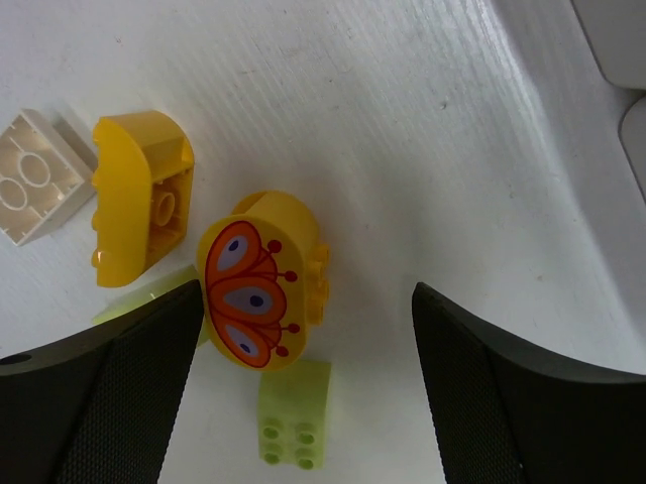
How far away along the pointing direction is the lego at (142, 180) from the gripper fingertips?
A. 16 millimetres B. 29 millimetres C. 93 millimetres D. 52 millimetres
A. 16 millimetres
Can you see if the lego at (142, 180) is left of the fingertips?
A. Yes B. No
A. Yes
